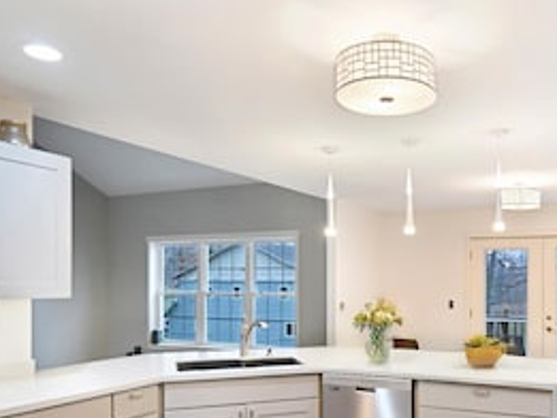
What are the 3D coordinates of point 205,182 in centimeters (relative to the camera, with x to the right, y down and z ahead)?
(-83, -30, 731)

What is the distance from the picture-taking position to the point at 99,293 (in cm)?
824

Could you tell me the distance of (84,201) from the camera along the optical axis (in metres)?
8.15

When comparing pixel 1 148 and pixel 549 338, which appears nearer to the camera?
pixel 1 148

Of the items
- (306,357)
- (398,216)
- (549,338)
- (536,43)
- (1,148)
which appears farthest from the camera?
(398,216)

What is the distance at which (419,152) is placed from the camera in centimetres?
381

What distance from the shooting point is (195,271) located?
7680 mm

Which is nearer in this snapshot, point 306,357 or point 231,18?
point 231,18

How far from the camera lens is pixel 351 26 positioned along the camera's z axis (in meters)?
2.04

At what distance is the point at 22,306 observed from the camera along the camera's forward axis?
325 centimetres

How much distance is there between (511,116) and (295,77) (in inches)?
49.6

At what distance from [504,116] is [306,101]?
112cm

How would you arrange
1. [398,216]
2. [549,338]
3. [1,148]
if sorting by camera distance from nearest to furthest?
1. [1,148]
2. [549,338]
3. [398,216]

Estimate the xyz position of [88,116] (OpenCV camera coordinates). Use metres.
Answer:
(-0.99, -0.49, 3.36)

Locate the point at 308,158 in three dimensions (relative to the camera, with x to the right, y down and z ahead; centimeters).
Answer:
(27, -37, 419)

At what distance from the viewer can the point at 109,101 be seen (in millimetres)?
3093

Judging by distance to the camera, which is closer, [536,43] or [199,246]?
[536,43]

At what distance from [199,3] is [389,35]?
679 millimetres

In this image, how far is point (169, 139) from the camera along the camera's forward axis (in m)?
3.78

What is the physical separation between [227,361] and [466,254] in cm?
398

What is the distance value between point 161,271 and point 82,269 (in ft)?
3.28

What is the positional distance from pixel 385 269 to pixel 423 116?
4.26 m

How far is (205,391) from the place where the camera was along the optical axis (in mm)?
3188
